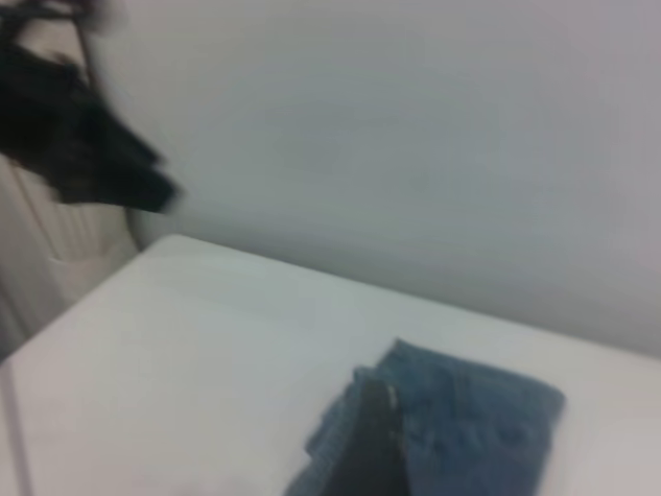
- Depth difference? the table near <186, 341> vs. the pants near <468, 434>.
- roughly 9.7 in
- Along the viewing direction, how far away is pixel <22, 185>?
- roughly 44.8 in
- When you look at this picture and think about how far things are from the camera, which would you say is nearer, pixel <519, 101> or pixel <312, 225>?
- pixel <519, 101>
